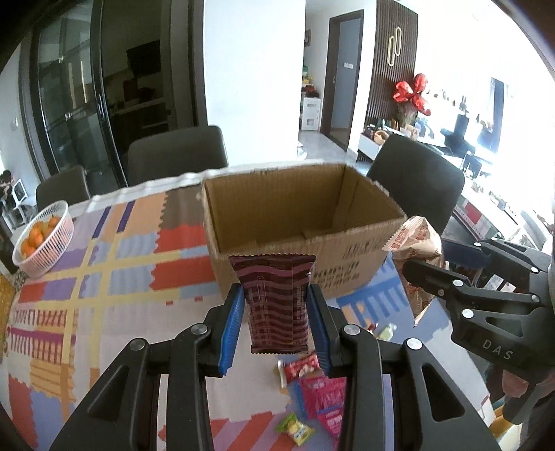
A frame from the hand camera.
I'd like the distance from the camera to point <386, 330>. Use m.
0.263
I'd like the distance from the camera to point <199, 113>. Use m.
1.088
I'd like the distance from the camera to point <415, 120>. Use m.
1.987
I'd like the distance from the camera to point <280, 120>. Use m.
1.260
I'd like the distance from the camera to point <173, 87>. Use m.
1.078
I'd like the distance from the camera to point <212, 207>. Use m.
0.303
